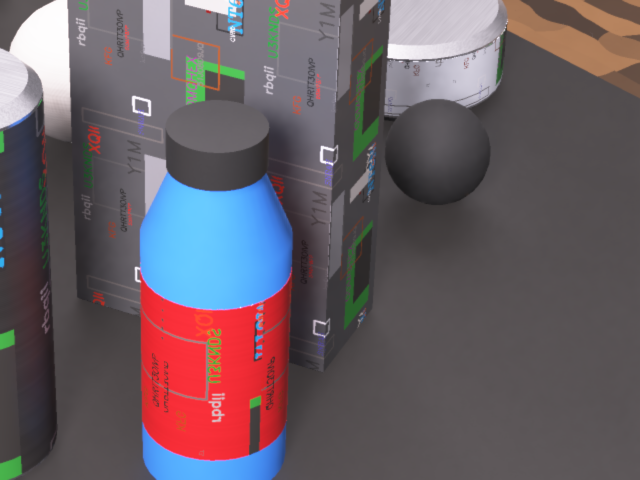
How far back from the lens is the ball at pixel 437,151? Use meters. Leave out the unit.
0.781
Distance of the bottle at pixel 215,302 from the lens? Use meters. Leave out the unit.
0.620
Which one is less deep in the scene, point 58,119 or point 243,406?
point 243,406
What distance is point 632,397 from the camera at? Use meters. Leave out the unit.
0.712
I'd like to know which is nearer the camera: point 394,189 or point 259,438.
point 259,438
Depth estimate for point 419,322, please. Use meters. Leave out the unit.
0.743
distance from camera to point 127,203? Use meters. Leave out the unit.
0.715
